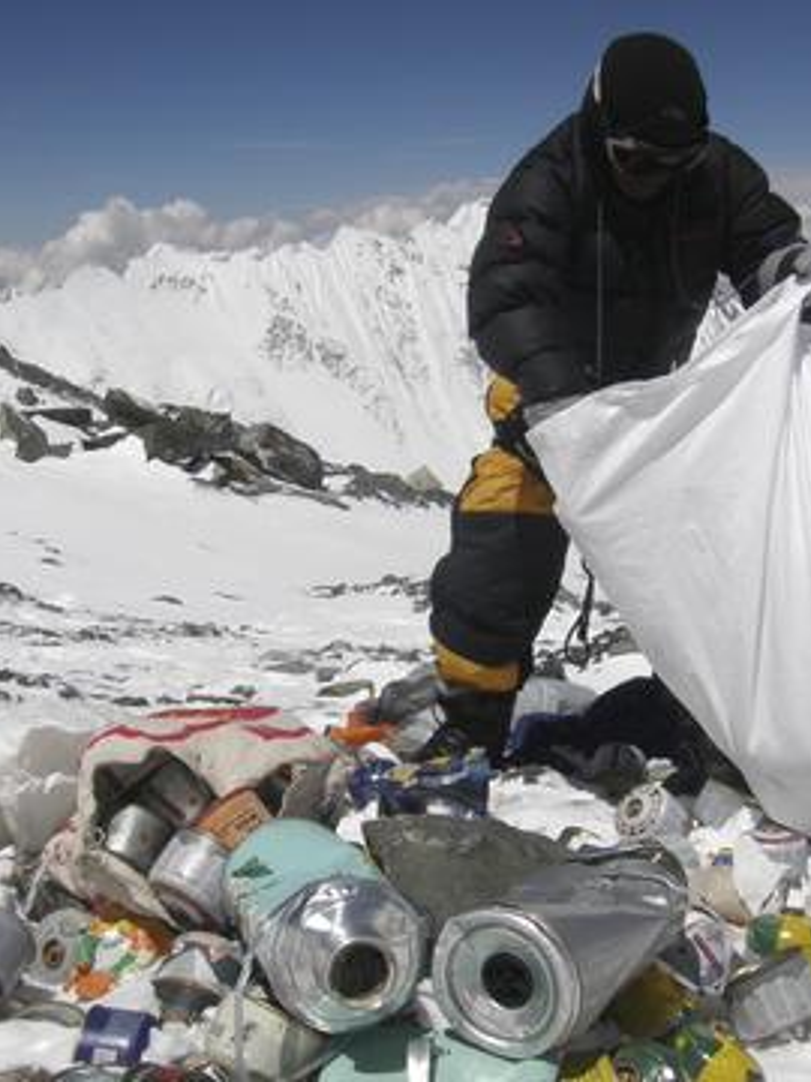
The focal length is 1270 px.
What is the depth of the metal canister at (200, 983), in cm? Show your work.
Opposite edges: (193, 932), (193, 1024)
Real size ~ 23.5 cm
Size in pixels = 1024 - 932 = 92 px
Depth = focal length * real size / size in pixels = 1270 * 23.5 / 92 = 324.4 cm
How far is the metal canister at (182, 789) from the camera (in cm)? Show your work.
Opposite edges: (154, 758), (209, 807)
Real size ~ 23.4 cm
Size in pixels = sqrt((209 - 154)**2 + (807 - 758)**2) = 74 px
Depth = focal length * real size / size in pixels = 1270 * 23.4 / 74 = 401.6 cm
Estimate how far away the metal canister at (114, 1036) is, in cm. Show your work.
Opposite edges: (79, 1036), (151, 1036)
Real size ~ 17.5 cm
Size in pixels = 151 - 79 = 72 px
Depth = focal length * real size / size in pixels = 1270 * 17.5 / 72 = 308.7 cm
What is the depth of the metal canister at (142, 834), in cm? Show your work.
Opposite edges: (109, 818), (161, 852)
Real size ~ 19.0 cm
Size in pixels = sqrt((161 - 109)**2 + (852 - 818)**2) = 62 px
Depth = focal length * real size / size in pixels = 1270 * 19.0 / 62 = 389.2 cm
